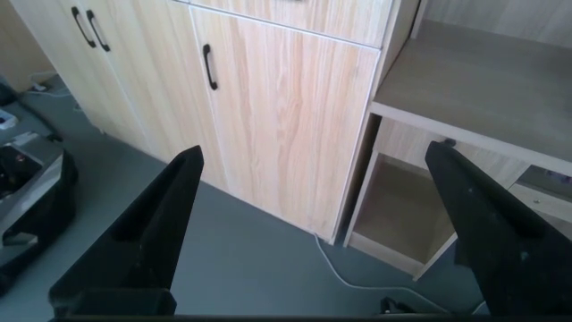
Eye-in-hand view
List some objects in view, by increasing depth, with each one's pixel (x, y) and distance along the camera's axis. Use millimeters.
1. light wooden cabinet: [289, 105]; 730 mm
2. light wooden cabinet: [153, 52]; 830 mm
3. light wooden cabinet: [60, 28]; 964 mm

